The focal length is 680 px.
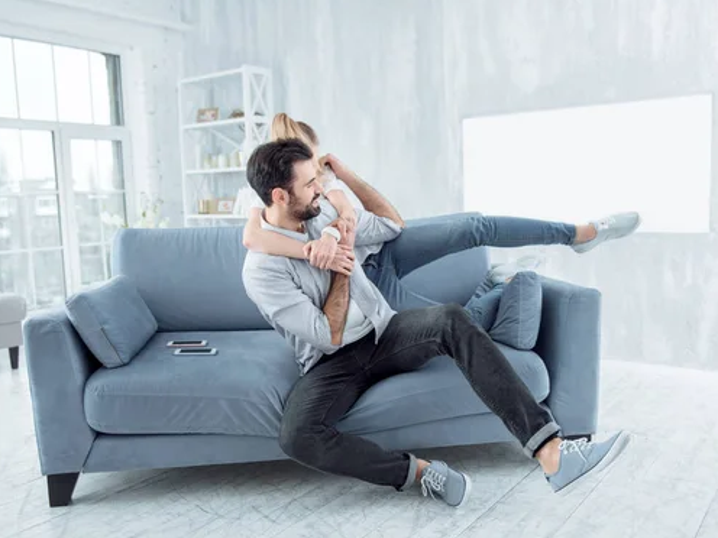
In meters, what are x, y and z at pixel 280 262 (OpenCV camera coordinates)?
(-0.25, -0.02, 2.13)

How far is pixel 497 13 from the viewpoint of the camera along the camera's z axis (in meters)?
3.99

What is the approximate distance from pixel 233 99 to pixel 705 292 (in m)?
3.74

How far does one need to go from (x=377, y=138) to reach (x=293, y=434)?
3.04 metres

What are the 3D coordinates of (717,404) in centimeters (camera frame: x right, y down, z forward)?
(155, 59, 300)

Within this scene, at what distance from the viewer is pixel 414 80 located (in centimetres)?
446

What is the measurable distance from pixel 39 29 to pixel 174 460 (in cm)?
407

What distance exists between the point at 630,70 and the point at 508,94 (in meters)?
0.67

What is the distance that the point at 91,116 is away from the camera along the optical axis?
5440mm

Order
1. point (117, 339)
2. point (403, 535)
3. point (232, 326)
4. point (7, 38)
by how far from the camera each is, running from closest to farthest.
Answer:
1. point (403, 535)
2. point (117, 339)
3. point (232, 326)
4. point (7, 38)

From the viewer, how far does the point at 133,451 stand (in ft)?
7.08

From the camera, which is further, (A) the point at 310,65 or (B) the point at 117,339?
(A) the point at 310,65

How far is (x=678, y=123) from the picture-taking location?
350cm

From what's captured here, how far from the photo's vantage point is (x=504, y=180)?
4093 mm

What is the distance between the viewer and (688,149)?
349 cm

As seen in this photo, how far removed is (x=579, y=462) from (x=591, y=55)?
2603 mm

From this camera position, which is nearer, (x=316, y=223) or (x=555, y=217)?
(x=316, y=223)

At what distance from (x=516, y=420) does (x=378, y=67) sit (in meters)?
3.29

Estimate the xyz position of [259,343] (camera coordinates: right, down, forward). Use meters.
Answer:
(-0.37, 0.27, 2.50)

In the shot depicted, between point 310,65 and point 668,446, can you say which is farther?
point 310,65

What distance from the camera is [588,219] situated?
387cm

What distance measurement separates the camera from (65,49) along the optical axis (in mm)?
5226

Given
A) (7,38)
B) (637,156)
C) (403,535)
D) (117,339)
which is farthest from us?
(7,38)
